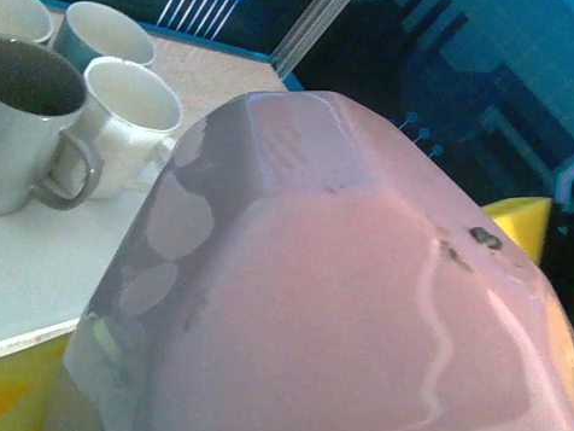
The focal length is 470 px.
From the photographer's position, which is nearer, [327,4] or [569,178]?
[569,178]

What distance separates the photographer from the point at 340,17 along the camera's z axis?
33.46 inches

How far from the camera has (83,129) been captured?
36.5 cm

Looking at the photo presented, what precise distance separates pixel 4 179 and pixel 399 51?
644mm

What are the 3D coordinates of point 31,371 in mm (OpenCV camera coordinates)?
(-38, 23, 73)

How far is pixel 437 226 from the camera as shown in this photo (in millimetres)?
65

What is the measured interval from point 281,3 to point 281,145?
818 millimetres

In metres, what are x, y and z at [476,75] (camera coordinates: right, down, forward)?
(0.298, -0.220, 0.704)

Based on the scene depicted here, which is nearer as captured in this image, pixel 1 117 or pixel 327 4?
pixel 1 117

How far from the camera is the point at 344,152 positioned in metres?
0.077

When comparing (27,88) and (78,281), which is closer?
(27,88)

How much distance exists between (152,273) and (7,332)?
323mm

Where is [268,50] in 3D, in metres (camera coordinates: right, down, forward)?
(-0.036, -0.323, 0.904)

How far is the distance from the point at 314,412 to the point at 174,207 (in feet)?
0.134

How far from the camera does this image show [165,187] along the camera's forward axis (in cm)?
8.6

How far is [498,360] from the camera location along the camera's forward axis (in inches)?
2.15

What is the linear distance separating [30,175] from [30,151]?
29 mm

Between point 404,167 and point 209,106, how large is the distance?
608 mm

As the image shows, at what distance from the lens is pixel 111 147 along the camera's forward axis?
378mm

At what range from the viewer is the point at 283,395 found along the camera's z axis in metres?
0.053

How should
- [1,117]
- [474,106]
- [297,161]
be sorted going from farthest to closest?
[474,106], [1,117], [297,161]

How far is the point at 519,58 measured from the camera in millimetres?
662

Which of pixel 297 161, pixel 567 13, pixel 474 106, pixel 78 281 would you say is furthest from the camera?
pixel 474 106
